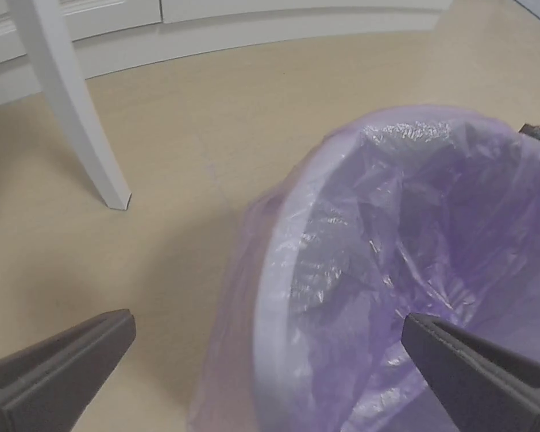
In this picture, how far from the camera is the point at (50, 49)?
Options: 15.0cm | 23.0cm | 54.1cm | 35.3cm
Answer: 15.0cm
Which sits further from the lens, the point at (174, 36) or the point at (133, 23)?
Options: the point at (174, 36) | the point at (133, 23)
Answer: the point at (174, 36)
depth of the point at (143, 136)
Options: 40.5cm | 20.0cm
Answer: 40.5cm
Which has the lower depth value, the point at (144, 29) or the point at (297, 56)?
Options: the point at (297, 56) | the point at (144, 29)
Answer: the point at (144, 29)
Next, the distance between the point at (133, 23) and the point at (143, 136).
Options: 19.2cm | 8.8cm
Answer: 19.2cm
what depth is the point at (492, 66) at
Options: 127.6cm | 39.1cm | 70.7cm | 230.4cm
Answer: 70.7cm
